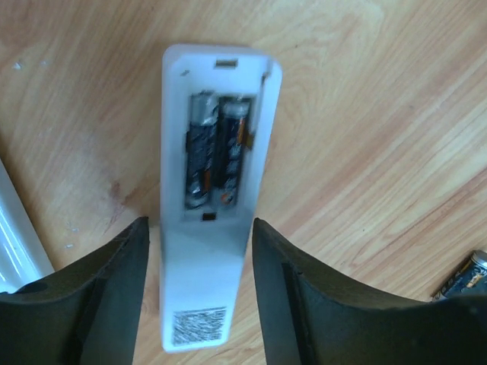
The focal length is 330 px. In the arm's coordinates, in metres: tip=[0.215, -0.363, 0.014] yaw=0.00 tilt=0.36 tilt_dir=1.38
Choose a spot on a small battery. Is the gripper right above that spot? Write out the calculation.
Small battery: pixel (476, 266)
Spot straight below the gripper: (200, 224)
Offset right in the picture ≈ 0.154 m
Offset up in the picture ≈ -0.037 m
Picture right, in the arm's axes = (cos(yaw), sin(yaw)) = (cos(0.00), sin(0.00)) = (1.000, 0.000)
Picture up, in the arm's axes = (-sin(yaw), cos(yaw)) = (0.000, 1.000)
Move = offset right * picture right + offset up * picture up = 0.154 * (1.000, 0.000) + (-0.037) * (0.000, 1.000) = (0.154, -0.037) m
Goal = tip + move = (0.215, -0.363) + (0.154, -0.037) = (0.369, -0.400) m
Length of the move = sqrt(0.154^2 + (-0.037)^2) = 0.158 m
Lined up (within 0.02 m)? 0.158 >= 0.02, so no
